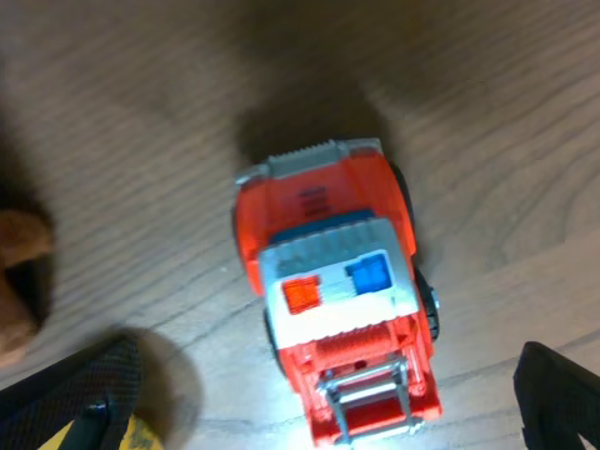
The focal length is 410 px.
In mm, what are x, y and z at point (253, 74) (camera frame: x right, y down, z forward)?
(-18, -58, 157)

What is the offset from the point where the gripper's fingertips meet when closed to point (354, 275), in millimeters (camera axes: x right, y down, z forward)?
(9, -22, 8)

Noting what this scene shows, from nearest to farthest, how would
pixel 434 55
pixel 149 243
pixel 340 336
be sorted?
pixel 340 336 → pixel 434 55 → pixel 149 243

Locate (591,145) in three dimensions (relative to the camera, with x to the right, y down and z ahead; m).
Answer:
(0.121, -0.033, 0.160)

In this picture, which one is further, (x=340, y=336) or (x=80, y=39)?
(x=80, y=39)

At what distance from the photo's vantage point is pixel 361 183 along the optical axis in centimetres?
12.3

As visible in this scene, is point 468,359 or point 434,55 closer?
point 434,55

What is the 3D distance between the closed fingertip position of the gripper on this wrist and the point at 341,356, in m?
0.019

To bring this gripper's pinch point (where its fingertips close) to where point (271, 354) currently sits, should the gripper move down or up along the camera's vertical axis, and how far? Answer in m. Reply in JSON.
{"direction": "down", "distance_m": 0.024}

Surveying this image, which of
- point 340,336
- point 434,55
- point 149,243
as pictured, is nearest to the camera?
point 340,336

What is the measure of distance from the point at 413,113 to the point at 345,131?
0.028m

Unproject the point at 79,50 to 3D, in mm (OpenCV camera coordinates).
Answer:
(-83, -66, 157)

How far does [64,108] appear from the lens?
16.2cm

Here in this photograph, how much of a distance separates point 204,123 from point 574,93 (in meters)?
0.148

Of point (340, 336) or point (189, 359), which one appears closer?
point (340, 336)

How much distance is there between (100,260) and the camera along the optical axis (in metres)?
0.176

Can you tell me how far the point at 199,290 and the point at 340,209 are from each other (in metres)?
0.087

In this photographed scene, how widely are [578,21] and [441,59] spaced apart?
54mm

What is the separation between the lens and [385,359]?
118mm

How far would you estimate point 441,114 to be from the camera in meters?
0.159

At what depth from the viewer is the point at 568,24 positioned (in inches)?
5.89

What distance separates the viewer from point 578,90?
6.10 inches

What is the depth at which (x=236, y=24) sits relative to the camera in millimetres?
153

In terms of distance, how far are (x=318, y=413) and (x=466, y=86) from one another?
0.132 meters

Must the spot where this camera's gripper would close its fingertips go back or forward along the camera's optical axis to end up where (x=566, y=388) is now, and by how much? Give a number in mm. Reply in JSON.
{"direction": "back", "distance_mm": 22}

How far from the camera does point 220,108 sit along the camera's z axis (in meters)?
0.160

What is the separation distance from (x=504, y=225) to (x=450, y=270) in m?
0.030
